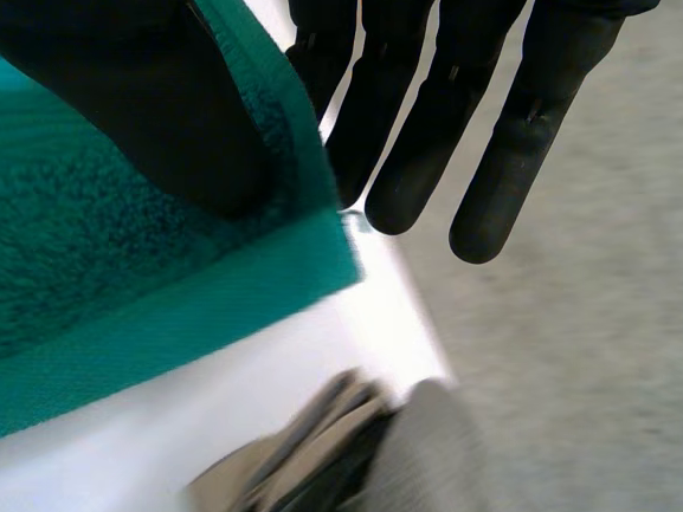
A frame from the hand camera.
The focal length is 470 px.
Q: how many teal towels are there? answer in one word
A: one
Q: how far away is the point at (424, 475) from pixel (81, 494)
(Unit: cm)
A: Somewhere around 18.8 cm.
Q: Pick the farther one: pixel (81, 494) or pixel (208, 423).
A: It's pixel (208, 423).
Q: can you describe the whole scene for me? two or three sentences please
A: a black robotic hand is at the top of the view, with its thumb over the corner of a teal towel on a white surface. near the bottom there's a blurry bundle of tan, dark and grey material. a mottled grey-beige floor shows on the right.
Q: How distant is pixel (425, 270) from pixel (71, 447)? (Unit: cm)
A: That's roughly 50.3 cm.
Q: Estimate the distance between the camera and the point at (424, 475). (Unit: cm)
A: I'd estimate 25.9 cm.
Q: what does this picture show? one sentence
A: a black robot hand at the corner of a teal towel on a white surface, with some blurry tan and grey material nearby.
